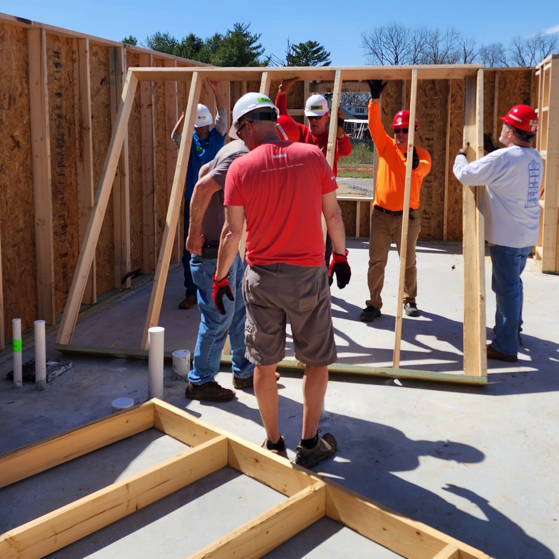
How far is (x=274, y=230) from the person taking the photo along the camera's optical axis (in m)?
2.98

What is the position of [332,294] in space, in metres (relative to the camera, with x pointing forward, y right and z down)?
(7.04, 0.60, 0.17)

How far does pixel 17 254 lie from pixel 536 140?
706 cm

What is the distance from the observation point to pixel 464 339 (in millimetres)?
4691

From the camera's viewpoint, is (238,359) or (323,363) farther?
(238,359)

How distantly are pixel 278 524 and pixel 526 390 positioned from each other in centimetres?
246

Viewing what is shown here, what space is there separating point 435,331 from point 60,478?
3.63 m

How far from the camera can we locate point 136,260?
309 inches

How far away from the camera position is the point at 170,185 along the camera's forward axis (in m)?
8.30

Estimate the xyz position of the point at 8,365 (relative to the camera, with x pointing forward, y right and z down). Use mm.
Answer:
(4902, -2120, 673)

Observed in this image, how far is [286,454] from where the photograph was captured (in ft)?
11.3

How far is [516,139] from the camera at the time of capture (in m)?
4.73

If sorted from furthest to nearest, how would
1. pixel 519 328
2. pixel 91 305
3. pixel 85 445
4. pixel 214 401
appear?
pixel 91 305
pixel 519 328
pixel 214 401
pixel 85 445

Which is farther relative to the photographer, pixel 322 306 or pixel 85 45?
pixel 85 45

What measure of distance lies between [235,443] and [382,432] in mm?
970

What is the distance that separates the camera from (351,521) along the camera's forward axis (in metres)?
2.87

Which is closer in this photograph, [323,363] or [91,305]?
[323,363]

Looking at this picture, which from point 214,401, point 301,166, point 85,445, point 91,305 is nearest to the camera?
point 301,166

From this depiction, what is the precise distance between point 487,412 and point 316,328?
5.46 ft

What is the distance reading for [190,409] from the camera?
13.5ft

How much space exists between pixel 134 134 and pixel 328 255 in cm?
311

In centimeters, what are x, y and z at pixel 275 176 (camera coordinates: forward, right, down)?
(290, -2, -48)

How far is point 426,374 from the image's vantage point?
4551 millimetres
